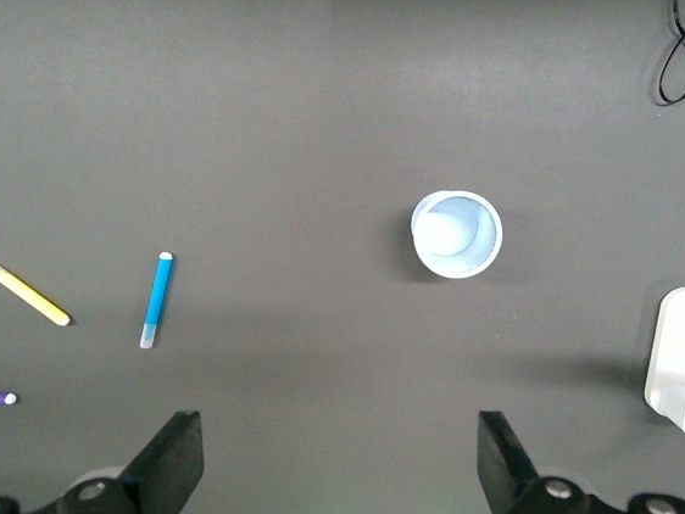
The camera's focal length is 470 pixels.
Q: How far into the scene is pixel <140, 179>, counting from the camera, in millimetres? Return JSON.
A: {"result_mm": 593}
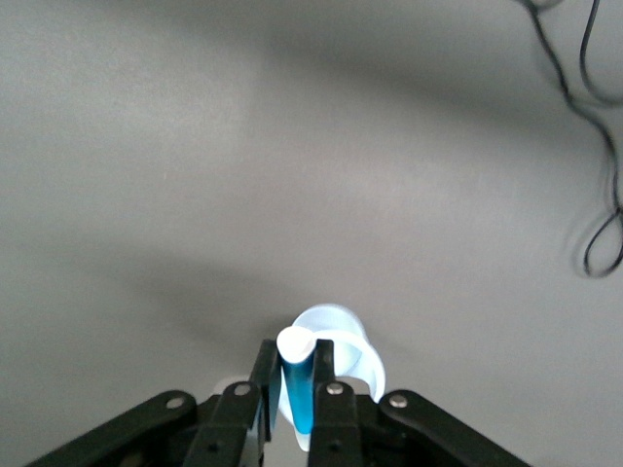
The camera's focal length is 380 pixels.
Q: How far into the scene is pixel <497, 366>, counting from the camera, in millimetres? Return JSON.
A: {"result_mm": 401}
